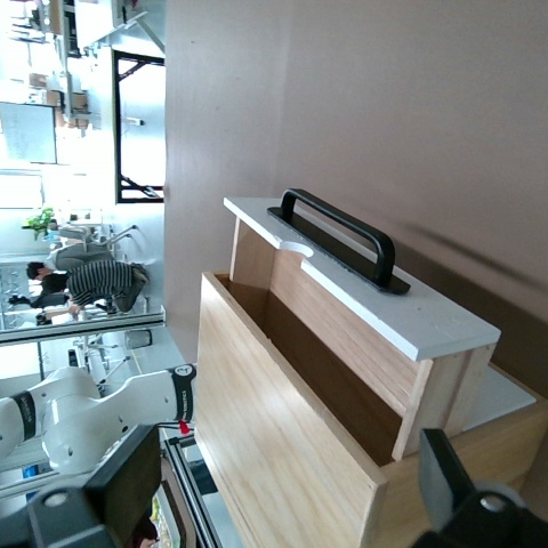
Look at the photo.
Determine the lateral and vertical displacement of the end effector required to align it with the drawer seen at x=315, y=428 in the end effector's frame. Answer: Move the gripper 7 mm right and 75 mm down.
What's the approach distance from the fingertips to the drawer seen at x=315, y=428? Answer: 163 mm more.
